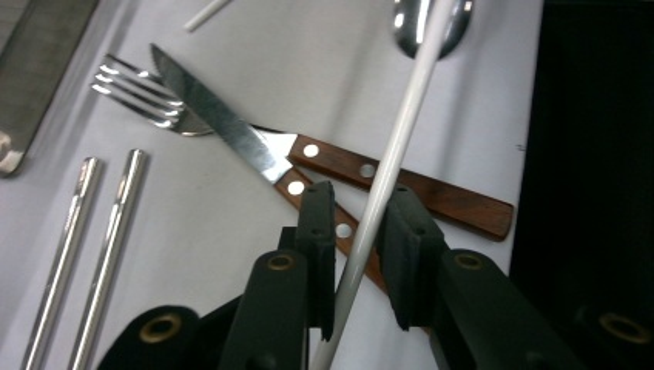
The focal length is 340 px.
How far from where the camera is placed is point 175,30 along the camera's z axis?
18.9 centimetres

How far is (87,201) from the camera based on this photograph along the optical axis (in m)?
0.17

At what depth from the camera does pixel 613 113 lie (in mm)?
181

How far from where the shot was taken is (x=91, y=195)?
168mm

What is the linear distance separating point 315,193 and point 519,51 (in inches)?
5.16

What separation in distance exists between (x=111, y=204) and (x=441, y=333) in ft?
0.54

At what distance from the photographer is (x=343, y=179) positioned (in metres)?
0.15

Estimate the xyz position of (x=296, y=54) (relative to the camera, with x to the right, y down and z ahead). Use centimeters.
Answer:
(-1.6, -6.9, 17.5)

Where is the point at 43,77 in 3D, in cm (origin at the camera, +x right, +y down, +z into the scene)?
(-15.0, -5.7, 17.7)

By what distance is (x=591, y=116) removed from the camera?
7.14 inches

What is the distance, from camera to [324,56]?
0.17m

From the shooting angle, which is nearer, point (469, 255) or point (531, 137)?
point (469, 255)

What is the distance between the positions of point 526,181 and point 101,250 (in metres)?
0.21

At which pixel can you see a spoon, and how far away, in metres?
[409,30], 0.163 metres

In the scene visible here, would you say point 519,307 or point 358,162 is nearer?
point 519,307

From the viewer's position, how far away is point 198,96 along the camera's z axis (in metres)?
0.17

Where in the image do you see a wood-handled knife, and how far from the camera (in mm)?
(219, 116), 162 mm

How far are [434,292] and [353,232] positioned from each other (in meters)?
0.05

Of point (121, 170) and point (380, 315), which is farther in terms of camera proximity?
point (121, 170)
